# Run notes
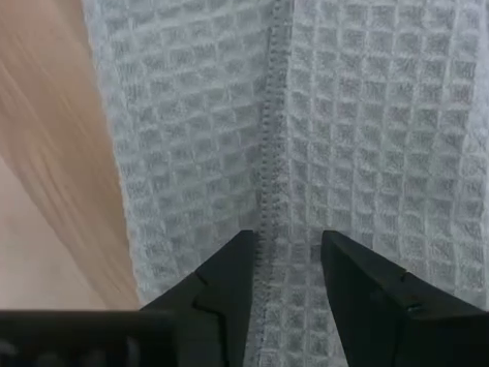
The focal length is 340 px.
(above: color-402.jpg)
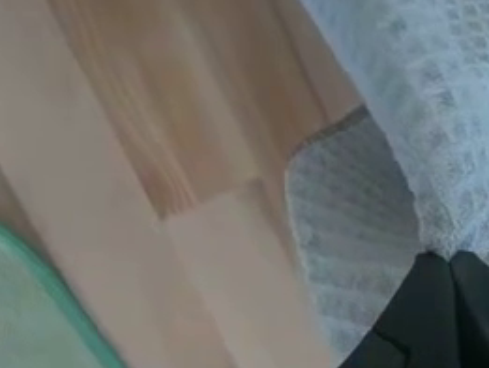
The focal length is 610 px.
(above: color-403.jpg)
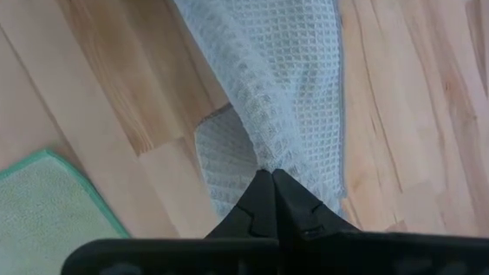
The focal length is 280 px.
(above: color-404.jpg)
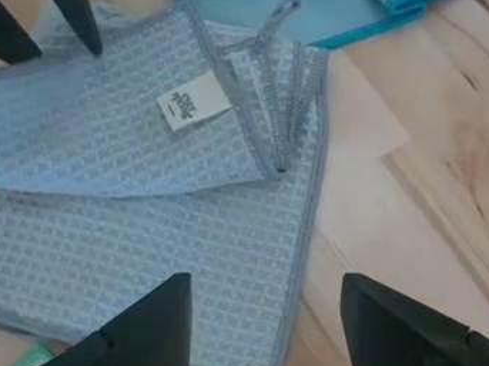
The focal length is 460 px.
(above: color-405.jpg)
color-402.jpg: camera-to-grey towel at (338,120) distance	105 mm.
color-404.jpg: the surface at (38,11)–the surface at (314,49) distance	225 mm.
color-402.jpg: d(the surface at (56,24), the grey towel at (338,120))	96 mm.
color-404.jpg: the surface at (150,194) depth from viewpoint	250 mm.
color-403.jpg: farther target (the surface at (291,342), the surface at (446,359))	The surface at (291,342).
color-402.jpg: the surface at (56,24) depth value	110 mm.
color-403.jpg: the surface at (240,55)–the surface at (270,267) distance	88 mm.
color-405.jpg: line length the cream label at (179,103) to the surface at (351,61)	103 mm.
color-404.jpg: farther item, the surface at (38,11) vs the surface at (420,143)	The surface at (420,143).
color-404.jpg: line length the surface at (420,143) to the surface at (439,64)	82 mm.
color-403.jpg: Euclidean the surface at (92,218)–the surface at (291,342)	96 mm.
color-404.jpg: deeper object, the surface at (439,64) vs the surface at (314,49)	The surface at (439,64).
